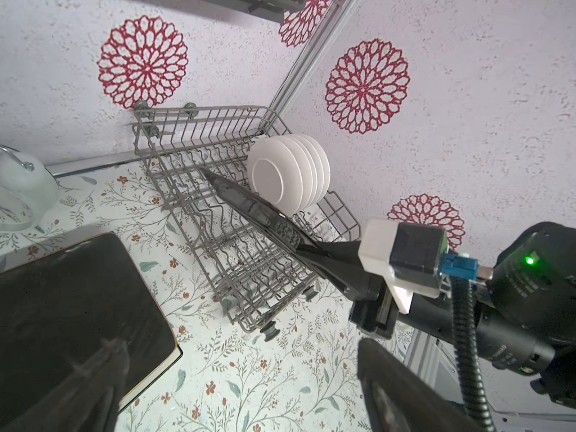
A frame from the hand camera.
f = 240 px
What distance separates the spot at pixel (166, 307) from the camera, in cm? approximately 38.2 cm
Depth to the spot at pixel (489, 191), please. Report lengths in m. approximately 0.630 m
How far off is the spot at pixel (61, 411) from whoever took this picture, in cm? approximately 4.8 cm
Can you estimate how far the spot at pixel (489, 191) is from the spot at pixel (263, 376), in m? approximately 0.614 m
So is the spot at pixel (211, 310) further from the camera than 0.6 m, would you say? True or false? false
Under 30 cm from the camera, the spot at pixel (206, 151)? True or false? false
